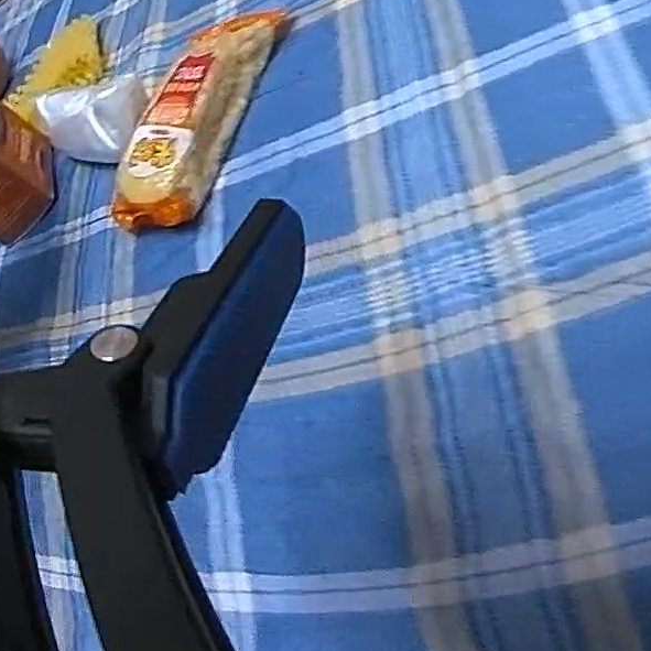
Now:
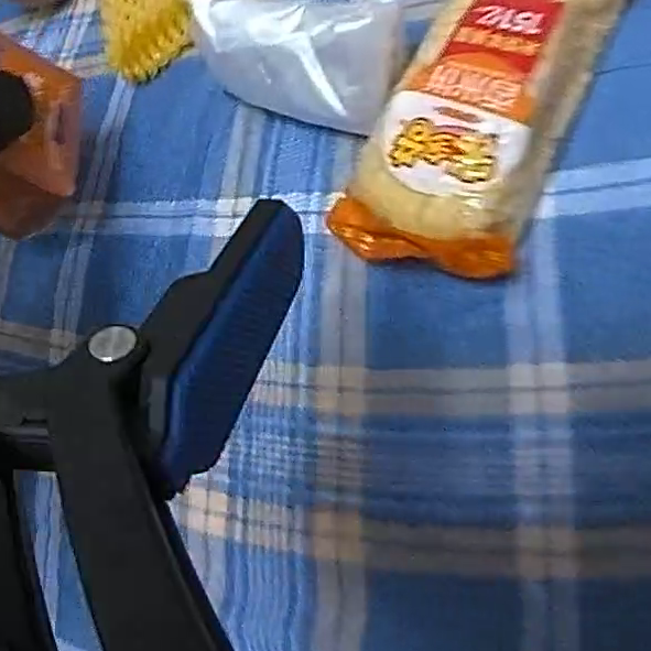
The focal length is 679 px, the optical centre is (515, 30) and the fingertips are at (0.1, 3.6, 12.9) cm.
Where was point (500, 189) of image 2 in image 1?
[177, 168]
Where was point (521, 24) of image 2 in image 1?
[194, 74]
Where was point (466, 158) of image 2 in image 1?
[161, 154]
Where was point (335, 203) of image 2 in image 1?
[114, 202]
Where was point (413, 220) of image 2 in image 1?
[137, 194]
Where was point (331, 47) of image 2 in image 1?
[99, 108]
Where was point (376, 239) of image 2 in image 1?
[131, 216]
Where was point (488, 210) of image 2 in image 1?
[171, 182]
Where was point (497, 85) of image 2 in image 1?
[178, 111]
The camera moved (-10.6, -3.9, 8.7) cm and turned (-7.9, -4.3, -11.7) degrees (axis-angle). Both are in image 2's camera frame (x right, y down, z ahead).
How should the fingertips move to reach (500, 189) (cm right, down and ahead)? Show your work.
In image 1: (177, 168)
Lens distortion: too large to triangulate
Depth by eye ≈ 14.2 cm
Right of the camera = (x - centre x) · depth / focal length = (500 - 515) · 14.2 / 679 = -0.3 cm
Down from the camera = (y - centre y) · depth / focal length = (189 - 30) · 14.2 / 679 = 3.3 cm
From the fingertips = (right, down, depth) - fingertips = (-0.3, 3.3, 14.2) - (0.1, 3.6, 12.9) = (-0.4, -0.3, 1.3) cm
If I closed now, would that point be between the fingertips? maybe
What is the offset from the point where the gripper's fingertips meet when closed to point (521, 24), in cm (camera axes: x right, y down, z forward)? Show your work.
In image 1: (194, 74)
Lens distortion: too large to triangulate
Depth by eye ≈ 16.2 cm
Right of the camera = (x - centre x) · depth / focal length = (521 - 515) · 16.2 / 679 = 0.1 cm
Down from the camera = (y - centre y) · depth / focal length = (24 - 30) · 16.2 / 679 = -0.1 cm
From the fingertips = (right, down, depth) - fingertips = (0.1, -0.1, 16.2) - (0.1, 3.6, 12.9) = (0.0, -3.7, 3.3) cm
If I closed now, would that point be between the fingertips? no
